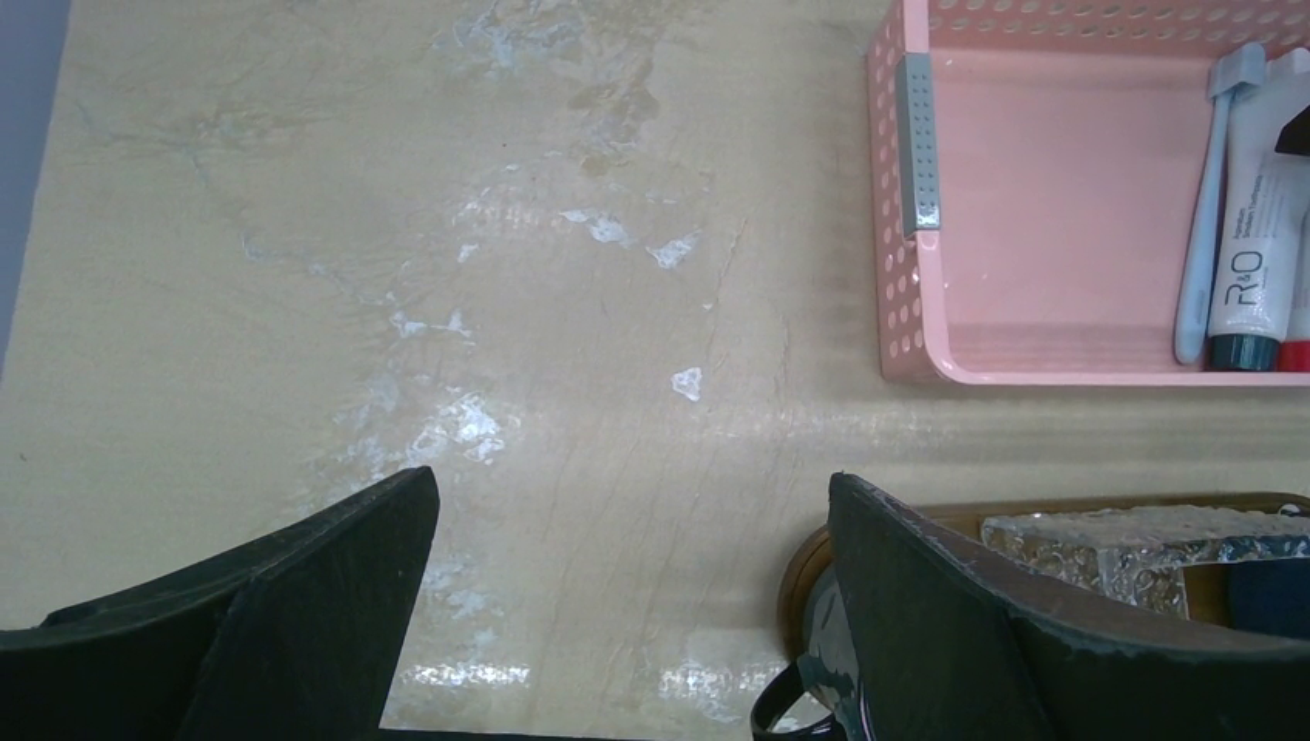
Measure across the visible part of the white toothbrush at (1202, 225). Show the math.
Physical size: about 17.7 cm
Opposite edges: (1174, 352), (1244, 45)
Size in the image = sqrt((1244 - 1174)^2 + (352 - 45)^2) = 315 px
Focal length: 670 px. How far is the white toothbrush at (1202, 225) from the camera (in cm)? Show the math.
Distance = focal length * physical size / size in the image = 670 * 17.7 / 315 = 37.6 cm
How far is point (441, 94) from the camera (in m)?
0.36
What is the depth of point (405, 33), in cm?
35.9
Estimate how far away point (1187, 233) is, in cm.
37.5
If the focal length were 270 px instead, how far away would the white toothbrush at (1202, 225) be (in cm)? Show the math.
Distance = focal length * physical size / size in the image = 270 * 17.7 / 315 = 15.2 cm
